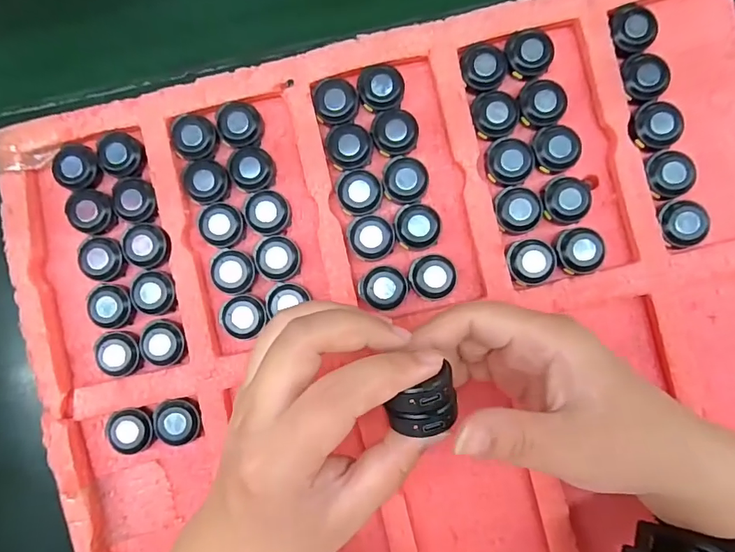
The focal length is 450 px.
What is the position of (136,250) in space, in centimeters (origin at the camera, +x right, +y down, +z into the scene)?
(-15.1, -1.6, 29.3)

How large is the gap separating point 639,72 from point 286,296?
0.265 m

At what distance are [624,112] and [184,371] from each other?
32.5 cm

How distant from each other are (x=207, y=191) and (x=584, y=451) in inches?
10.03

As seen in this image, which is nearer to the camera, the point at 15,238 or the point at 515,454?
the point at 515,454

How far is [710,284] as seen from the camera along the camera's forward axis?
29.0 centimetres

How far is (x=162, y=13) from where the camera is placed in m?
0.512

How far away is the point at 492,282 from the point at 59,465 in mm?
298

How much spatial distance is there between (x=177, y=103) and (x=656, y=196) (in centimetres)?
31.4

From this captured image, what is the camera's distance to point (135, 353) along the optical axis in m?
0.289

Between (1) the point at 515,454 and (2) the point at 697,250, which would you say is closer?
(1) the point at 515,454

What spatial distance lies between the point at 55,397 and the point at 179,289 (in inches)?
4.16

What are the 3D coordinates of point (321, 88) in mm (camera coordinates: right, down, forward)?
(-30, -121, 298)

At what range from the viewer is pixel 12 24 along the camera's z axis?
44.1cm

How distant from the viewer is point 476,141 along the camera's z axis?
294mm

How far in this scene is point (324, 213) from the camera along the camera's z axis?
0.965ft

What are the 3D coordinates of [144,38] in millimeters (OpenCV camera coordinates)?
(-250, -265, 512)

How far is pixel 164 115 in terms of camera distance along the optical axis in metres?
0.298

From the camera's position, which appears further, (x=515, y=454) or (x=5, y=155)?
(x=5, y=155)

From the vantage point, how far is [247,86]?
0.299 meters

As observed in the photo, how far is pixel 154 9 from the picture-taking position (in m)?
0.508
